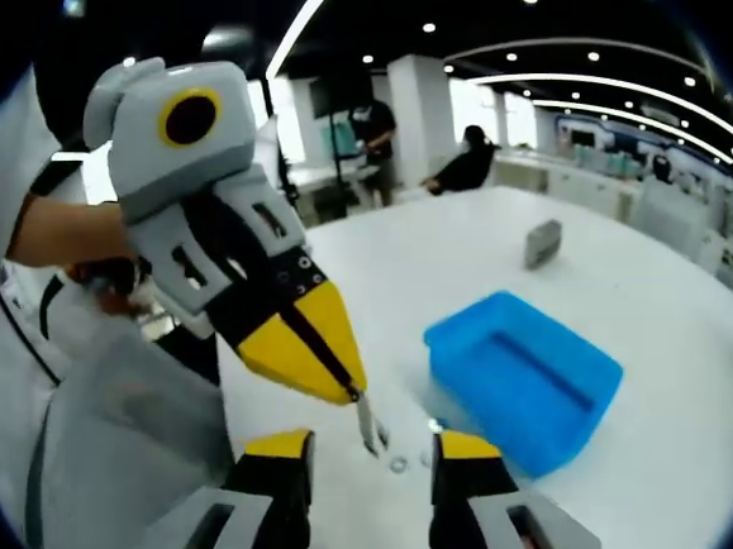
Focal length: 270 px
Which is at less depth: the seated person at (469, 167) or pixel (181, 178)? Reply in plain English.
Closer: pixel (181, 178)
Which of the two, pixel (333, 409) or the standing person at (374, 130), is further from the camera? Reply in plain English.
It's the standing person at (374, 130).
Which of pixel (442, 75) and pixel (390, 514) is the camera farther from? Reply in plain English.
That would be pixel (442, 75).
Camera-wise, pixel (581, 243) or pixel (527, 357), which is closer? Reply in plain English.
It looks like pixel (527, 357) is nearer.
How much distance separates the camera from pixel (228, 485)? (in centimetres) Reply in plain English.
5.3 centimetres.
